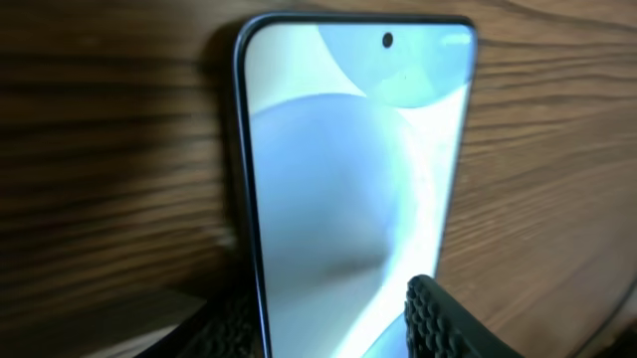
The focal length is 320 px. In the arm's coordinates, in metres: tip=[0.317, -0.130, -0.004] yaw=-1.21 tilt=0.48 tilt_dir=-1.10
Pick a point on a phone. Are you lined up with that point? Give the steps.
Phone: pixel (352, 81)
Going straight down, the gripper lands at: (313, 289)
Gap right in the picture ≈ 0.011 m
Gap up in the picture ≈ 0.059 m
Picture right, in the arm's axes = (cos(yaw), sin(yaw)) = (cos(-1.21), sin(-1.21)) = (0.353, -0.936)
Picture up, in the arm's axes = (-sin(yaw), cos(yaw)) = (0.936, 0.353)
Move = gap right × picture right + gap up × picture up = 0.011 × (0.353, -0.936) + 0.059 × (0.936, 0.353) = (0.059, 0.011) m
Goal = tip + move = (0.317, -0.130) + (0.059, 0.011) = (0.376, -0.119) m
Length of the move = √(0.059² + 0.011²) = 0.060 m
Lined up (within 0.02 m)? 0.060 ≥ 0.02, so no
